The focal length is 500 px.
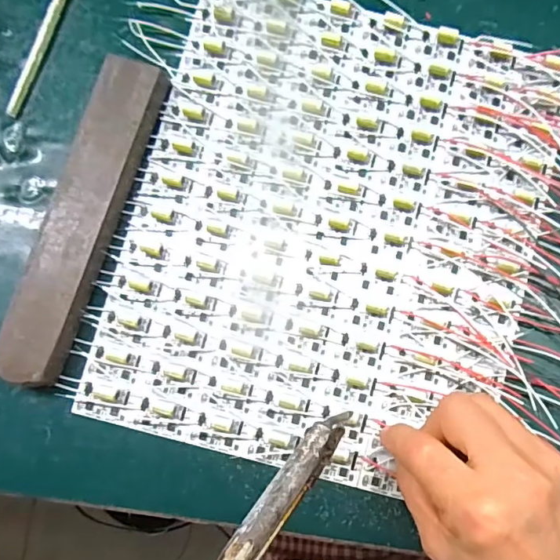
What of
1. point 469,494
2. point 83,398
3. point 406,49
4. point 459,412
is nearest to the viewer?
point 469,494

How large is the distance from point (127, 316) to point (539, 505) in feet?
0.81

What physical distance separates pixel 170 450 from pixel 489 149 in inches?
10.56

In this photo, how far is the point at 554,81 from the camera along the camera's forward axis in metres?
0.32

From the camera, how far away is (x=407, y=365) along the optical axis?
0.29 metres

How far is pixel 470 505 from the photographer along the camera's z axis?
7.20 inches

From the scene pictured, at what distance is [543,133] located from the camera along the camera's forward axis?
0.31m

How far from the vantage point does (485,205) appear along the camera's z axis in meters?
0.31

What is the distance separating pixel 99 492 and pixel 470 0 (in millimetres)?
386

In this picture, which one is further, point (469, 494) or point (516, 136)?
point (516, 136)

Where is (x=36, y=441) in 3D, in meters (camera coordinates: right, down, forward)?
(-0.142, 0.098, 0.302)

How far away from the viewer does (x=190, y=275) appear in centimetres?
31.7

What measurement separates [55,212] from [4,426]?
12.9 cm

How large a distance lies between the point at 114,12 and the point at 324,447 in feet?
1.01

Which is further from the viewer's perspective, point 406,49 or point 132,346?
point 406,49

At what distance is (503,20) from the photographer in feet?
1.13

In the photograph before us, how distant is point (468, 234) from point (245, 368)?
0.518 ft

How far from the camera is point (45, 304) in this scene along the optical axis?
301 mm

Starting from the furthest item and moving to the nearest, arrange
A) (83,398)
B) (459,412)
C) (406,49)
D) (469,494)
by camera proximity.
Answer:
(406,49) > (83,398) > (459,412) > (469,494)

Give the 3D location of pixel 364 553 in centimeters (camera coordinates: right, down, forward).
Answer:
(6.1, 20.0, 33.0)

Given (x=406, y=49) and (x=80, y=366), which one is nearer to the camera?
(x=80, y=366)

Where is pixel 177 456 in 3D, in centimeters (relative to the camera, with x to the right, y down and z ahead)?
(-6.0, 10.6, 29.1)

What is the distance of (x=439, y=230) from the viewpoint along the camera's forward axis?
1.005ft
